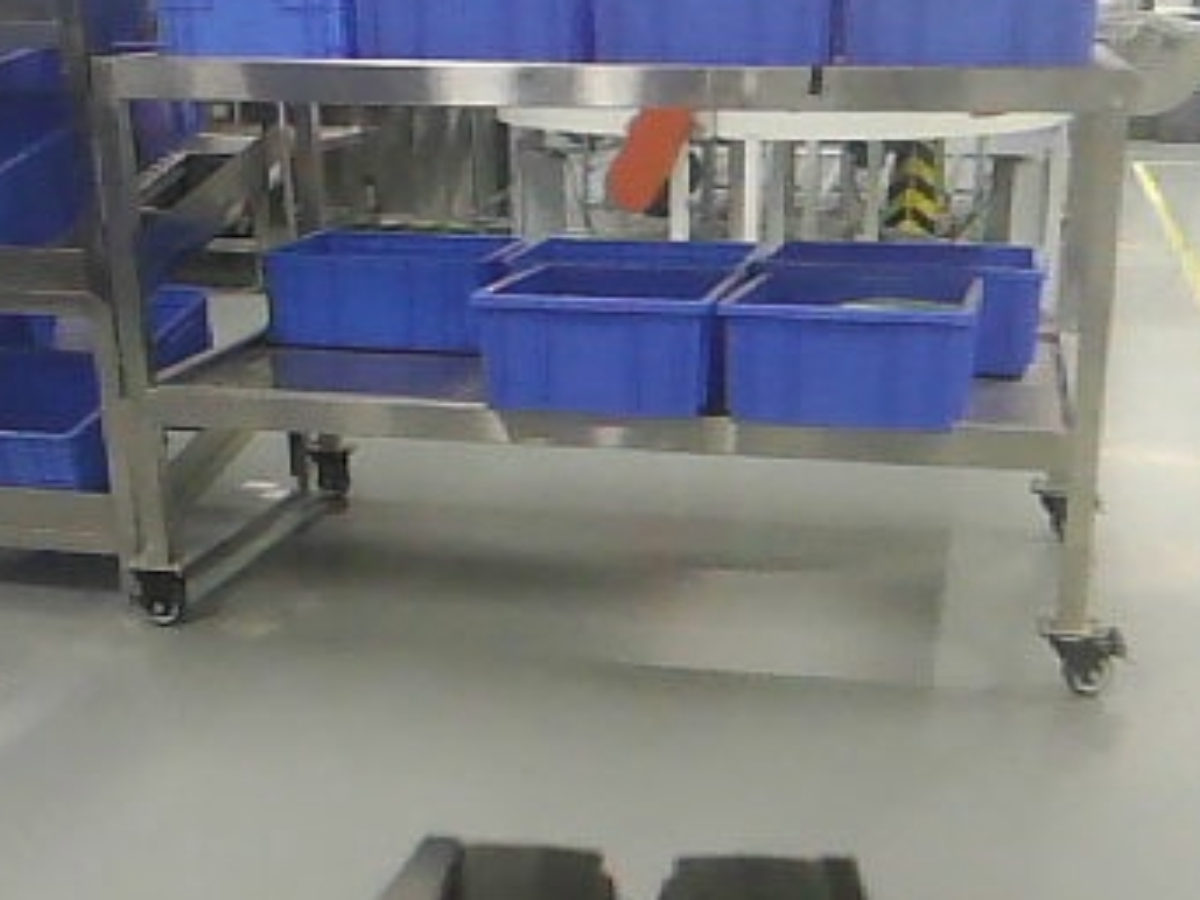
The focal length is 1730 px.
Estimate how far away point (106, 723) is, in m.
2.424
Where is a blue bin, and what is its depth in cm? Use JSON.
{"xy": [669, 5], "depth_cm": 219.3}
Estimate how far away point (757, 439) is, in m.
2.320
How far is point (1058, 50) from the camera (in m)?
2.140
